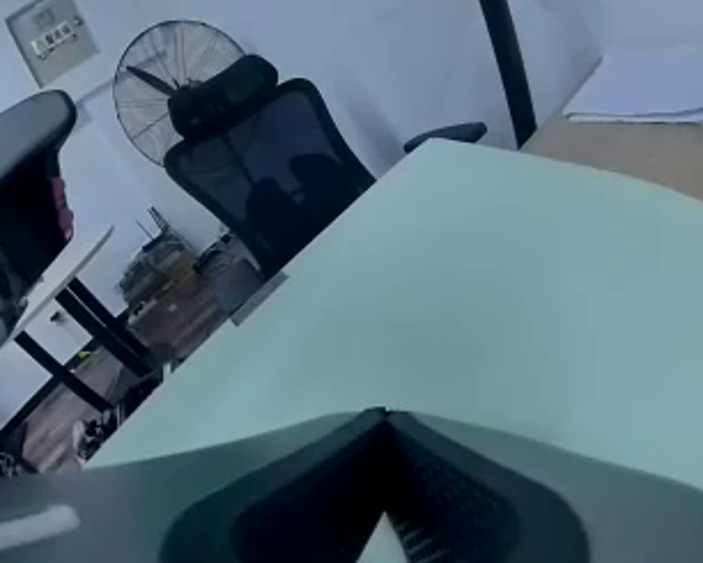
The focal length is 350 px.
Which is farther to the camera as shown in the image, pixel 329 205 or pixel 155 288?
pixel 155 288

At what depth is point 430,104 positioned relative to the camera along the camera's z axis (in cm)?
93.5

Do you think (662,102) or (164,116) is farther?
(164,116)

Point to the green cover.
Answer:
(547, 313)

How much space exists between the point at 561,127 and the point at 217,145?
0.87m

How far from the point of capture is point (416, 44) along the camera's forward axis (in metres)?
0.81

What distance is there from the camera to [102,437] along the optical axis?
1453 mm

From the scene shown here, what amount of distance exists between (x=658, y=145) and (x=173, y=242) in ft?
8.27

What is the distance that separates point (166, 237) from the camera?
2.23 m

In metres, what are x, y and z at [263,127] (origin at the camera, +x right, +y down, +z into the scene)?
(-0.269, -0.448, 0.957)

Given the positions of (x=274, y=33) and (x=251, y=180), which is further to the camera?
(x=274, y=33)

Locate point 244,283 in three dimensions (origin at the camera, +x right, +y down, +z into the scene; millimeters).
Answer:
(-179, 5, 577)

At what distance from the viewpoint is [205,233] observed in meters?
2.46

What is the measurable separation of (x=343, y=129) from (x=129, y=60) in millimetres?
1087

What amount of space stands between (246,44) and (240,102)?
71.9 cm

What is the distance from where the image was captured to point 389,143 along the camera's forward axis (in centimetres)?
119.7

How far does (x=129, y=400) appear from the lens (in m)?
1.45

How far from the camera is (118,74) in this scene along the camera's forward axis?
132.8 cm
